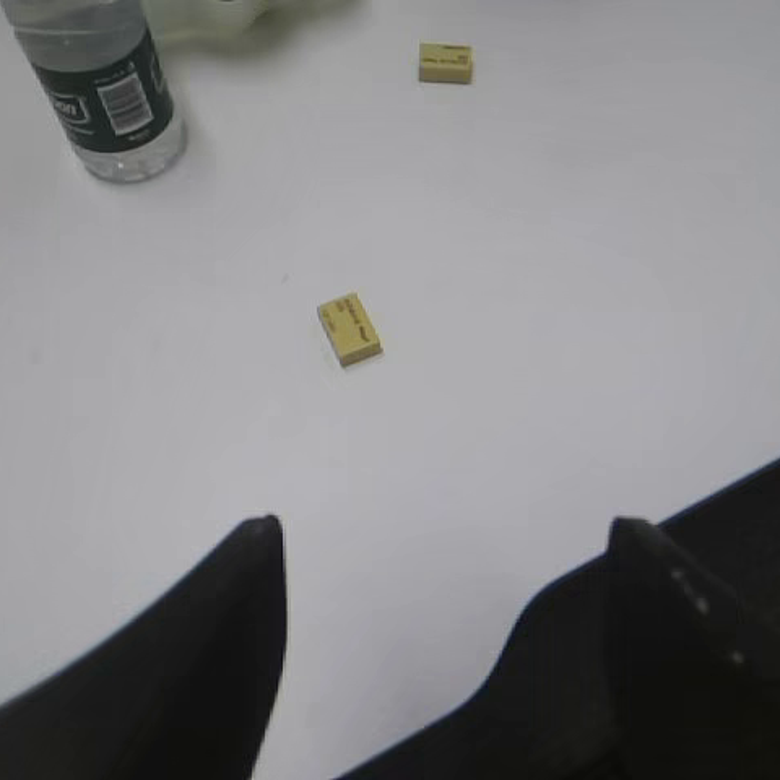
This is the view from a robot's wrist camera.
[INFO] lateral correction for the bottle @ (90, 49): left
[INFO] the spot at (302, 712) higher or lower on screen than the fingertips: lower
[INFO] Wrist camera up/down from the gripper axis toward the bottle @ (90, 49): up
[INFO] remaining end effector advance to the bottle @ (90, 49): 11.7 inches
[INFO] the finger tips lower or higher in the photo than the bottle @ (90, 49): lower
